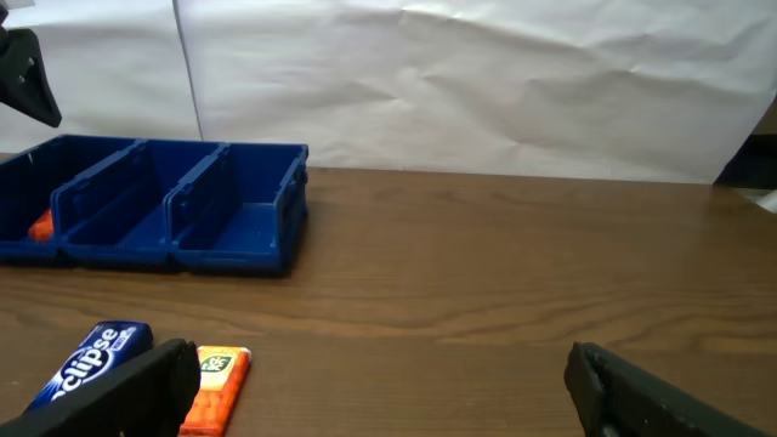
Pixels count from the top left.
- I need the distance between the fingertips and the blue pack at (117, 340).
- 26.2 cm.
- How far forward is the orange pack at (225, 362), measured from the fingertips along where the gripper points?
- 11.9 cm.
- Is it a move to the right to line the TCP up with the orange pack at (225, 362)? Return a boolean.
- False
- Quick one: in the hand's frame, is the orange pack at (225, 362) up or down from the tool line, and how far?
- Down 14.1 cm.
